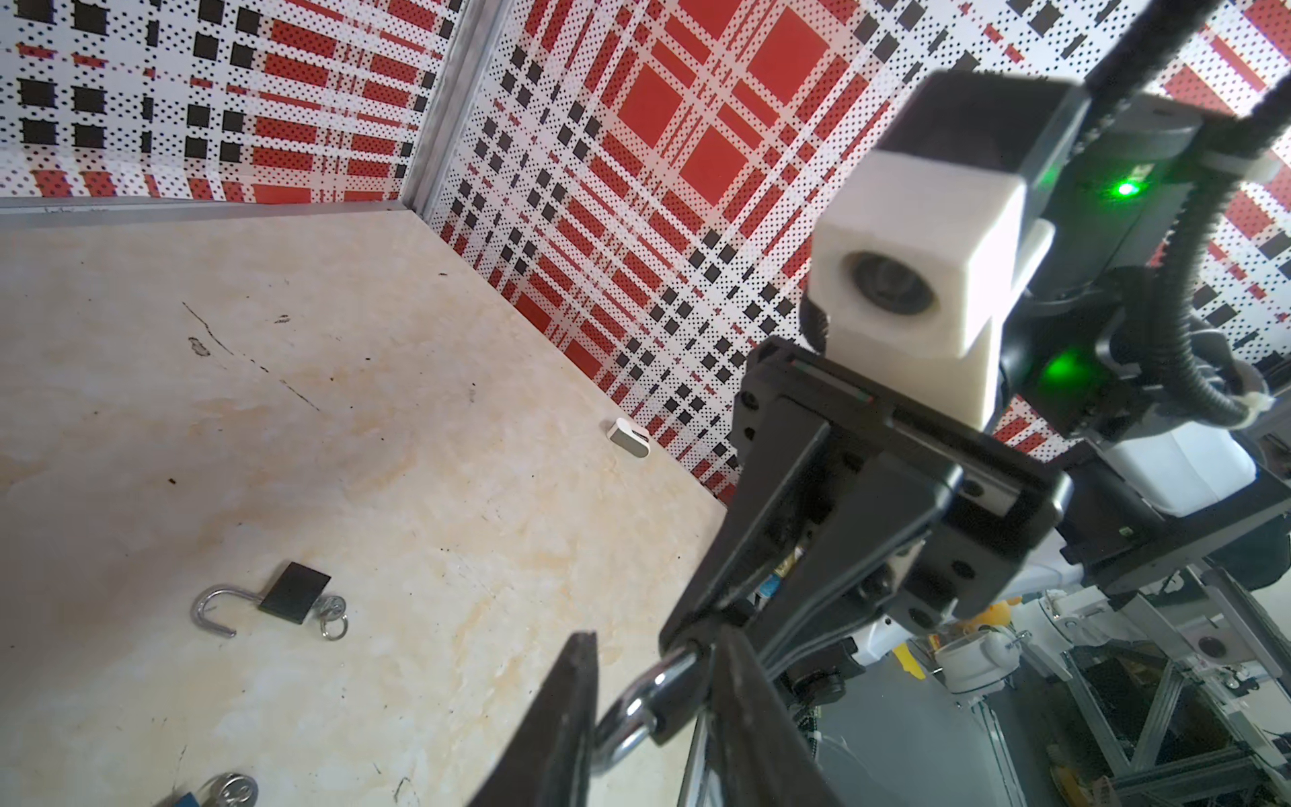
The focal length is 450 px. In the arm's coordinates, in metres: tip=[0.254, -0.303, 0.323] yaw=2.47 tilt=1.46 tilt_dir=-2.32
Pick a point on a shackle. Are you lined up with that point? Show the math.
Shackle: at (643, 698)
Spot straight below the gripper: below the picture
Error right in the picture ≈ 0.010 m
Error up in the picture ≈ 0.002 m
Picture right, in the arm's axes = (cos(yaw), sin(yaw)) = (cos(2.47), sin(2.47)) = (-0.783, 0.622)
Picture up, in the arm's axes = (-sin(yaw), cos(yaw)) = (-0.622, -0.783)
Move = error right · picture right + error up · picture up = 0.010 · (-0.783, 0.622) + 0.002 · (-0.622, -0.783) = (-0.009, 0.005) m
Goal = tip + move = (0.254, -0.303) + (-0.009, 0.005) = (0.245, -0.298) m
Distance to move = √((-0.009)² + 0.005²) = 0.010 m
Lined up (within 0.02 m)? 0.010 < 0.02, so yes
